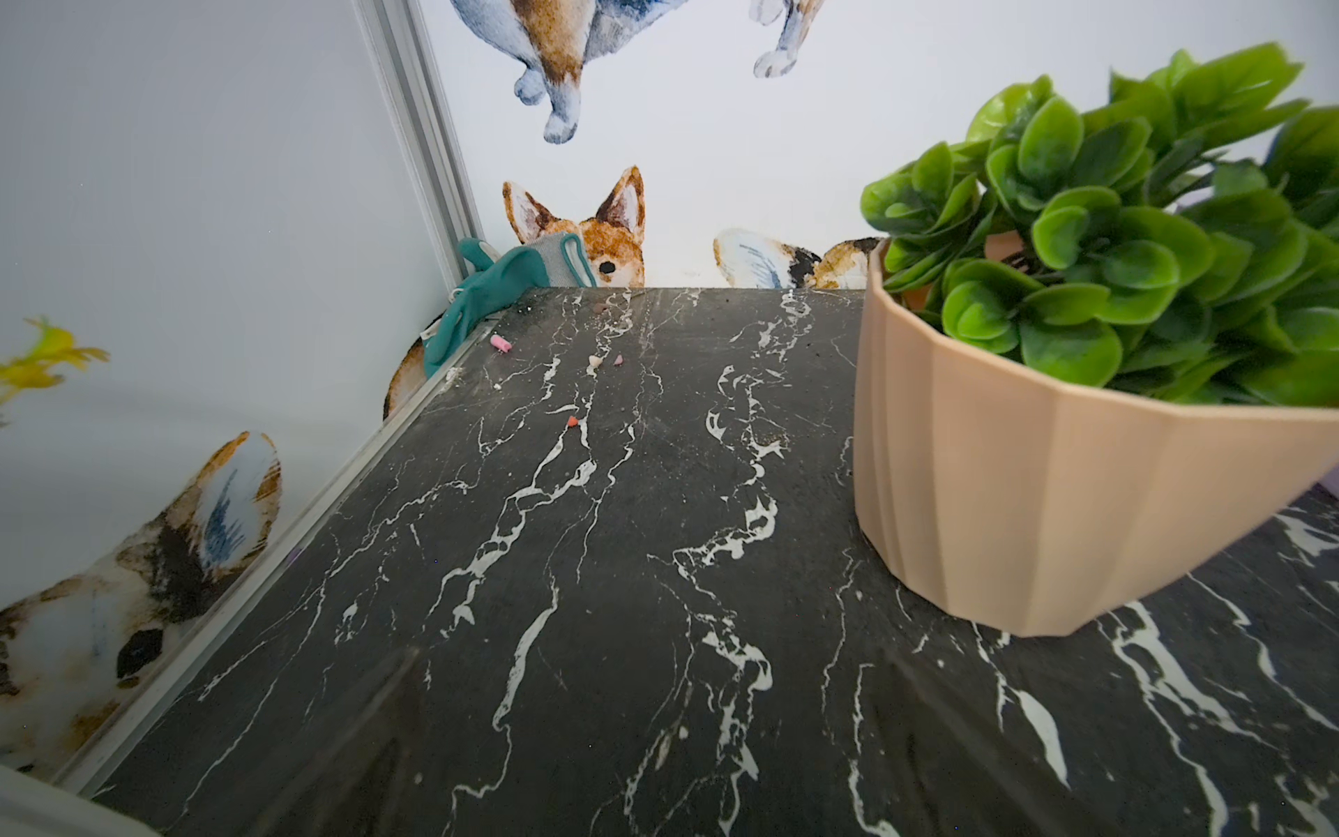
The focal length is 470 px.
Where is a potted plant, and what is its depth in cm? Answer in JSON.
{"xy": [1015, 408], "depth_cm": 12.6}
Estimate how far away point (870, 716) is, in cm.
17.3
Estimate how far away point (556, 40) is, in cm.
38.9
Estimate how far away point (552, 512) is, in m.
0.262
